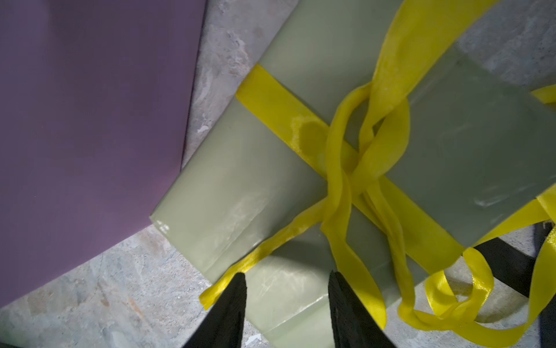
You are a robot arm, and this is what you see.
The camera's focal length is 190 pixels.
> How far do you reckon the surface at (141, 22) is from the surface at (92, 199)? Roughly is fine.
4 inches or so.
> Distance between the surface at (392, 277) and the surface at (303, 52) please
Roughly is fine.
The distance is about 5 inches.
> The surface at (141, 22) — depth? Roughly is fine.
The depth is 4 inches.
